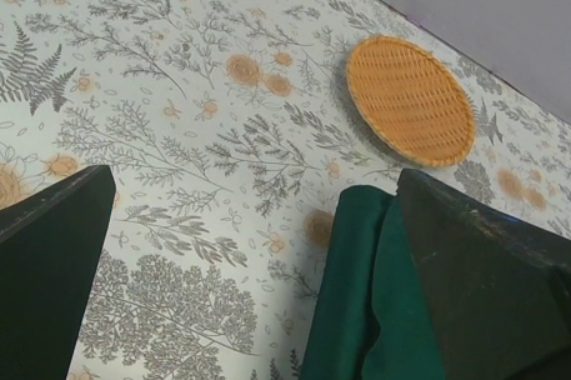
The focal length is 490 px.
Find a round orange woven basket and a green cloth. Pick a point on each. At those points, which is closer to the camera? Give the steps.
Round orange woven basket: at (409, 98), depth ≈ 58.3 cm
Green cloth: at (372, 359), depth ≈ 32.8 cm
Comparison: 32.8 < 58.3
Answer: green cloth
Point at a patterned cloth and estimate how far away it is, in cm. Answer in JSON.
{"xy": [164, 44], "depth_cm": 48.7}
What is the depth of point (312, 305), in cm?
40.8
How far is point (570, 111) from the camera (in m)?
0.737
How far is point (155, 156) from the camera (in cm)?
42.0
